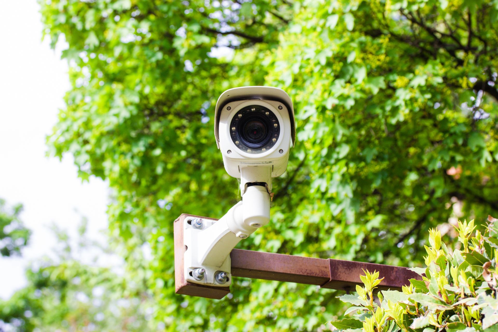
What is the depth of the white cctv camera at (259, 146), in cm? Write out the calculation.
Edge pixels: (242, 87), (242, 194)
True size: about 13.7 cm
Size in the image = 194 - 87 = 107 px
Focal length: about 910 px
Depth = focal length * true size / size in the image = 910 * 13.7 / 107 = 116.5 cm
